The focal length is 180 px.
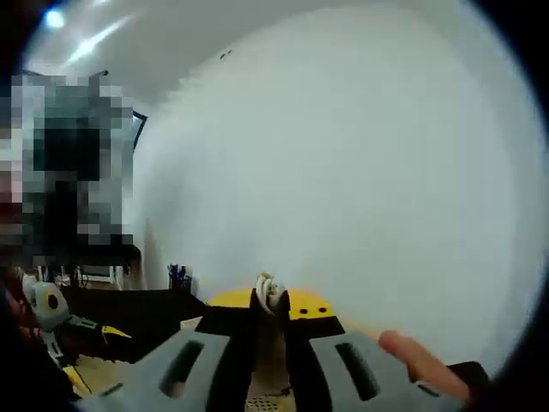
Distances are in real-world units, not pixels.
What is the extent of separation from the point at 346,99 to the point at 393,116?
0.160 m

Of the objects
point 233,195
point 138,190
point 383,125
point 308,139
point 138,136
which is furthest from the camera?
point 138,136

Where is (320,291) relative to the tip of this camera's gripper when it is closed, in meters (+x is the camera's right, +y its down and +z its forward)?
(0.105, 0.157, 0.276)

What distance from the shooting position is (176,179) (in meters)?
0.879

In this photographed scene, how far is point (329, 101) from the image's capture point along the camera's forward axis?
1.614 feet

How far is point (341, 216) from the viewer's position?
416 millimetres

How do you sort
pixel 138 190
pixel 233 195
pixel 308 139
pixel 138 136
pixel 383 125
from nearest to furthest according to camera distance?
pixel 383 125 → pixel 308 139 → pixel 233 195 → pixel 138 190 → pixel 138 136

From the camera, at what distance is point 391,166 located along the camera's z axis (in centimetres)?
36.9

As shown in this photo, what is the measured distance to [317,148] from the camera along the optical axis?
487mm

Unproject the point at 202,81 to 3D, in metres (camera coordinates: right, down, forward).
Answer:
(-0.541, -0.944, 1.057)

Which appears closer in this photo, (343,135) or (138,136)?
(343,135)

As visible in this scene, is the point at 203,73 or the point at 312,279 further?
the point at 203,73

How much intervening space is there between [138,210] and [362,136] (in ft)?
5.107

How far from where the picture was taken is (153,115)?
1.589 metres

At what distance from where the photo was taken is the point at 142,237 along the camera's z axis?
104.4cm

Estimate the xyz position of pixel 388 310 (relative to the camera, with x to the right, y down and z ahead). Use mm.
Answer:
(265, 242, 305)

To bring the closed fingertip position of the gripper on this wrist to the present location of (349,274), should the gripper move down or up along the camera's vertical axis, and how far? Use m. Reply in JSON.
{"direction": "down", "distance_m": 0.105}

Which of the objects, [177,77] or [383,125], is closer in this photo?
[383,125]

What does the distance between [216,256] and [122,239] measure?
3.320 ft

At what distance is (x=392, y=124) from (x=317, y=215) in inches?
13.05

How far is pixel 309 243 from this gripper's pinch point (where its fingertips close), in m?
0.331

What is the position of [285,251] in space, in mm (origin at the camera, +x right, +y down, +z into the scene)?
(32, 122, 476)

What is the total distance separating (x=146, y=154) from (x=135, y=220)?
0.641 m

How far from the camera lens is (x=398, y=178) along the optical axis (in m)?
0.356

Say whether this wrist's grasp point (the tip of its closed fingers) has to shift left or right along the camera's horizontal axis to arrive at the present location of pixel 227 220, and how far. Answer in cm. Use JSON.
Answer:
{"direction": "left", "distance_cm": 16.8}

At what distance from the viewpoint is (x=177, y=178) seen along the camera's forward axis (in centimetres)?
87.6

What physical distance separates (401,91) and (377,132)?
0.193 m
